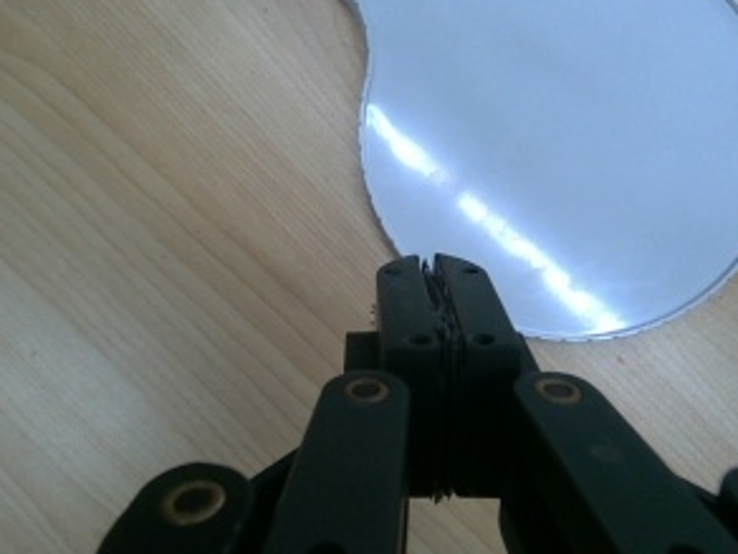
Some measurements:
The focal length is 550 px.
1. point (640, 312) further than 50 cm from cam
no
2. So how far away from us is point (529, 287) in this picture, in centimetres? A rough figure will do. Leave out the unit.
21
3. How much more remote from the camera is point (569, 233) than point (216, 532), in centimetres? A rough figure will do. Leave out the unit.
16
4. In this picture, how far from the camera is point (466, 244), in centimetres? A rough figure will do. Leave out the unit.
22
5. How far is point (16, 347) from me, looking through this camera, in centimetres? A rough figure will do. Leave out the unit.
24
6. Distance of point (640, 312) relative to point (466, 244), in centimetres? A rough figure will do. Leave out the unit.
7
